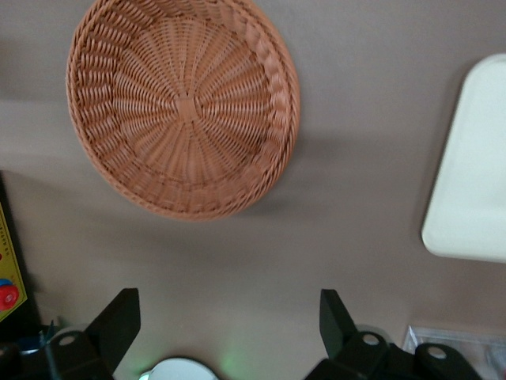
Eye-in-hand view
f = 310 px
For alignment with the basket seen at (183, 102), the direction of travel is left.
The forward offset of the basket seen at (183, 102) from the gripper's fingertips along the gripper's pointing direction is 27 cm.
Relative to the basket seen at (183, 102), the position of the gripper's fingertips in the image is lower.
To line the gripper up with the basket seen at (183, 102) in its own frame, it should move 8 cm left and 13 cm up.
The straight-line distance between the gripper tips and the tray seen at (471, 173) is 40 cm.
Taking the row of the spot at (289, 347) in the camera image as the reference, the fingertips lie above it.
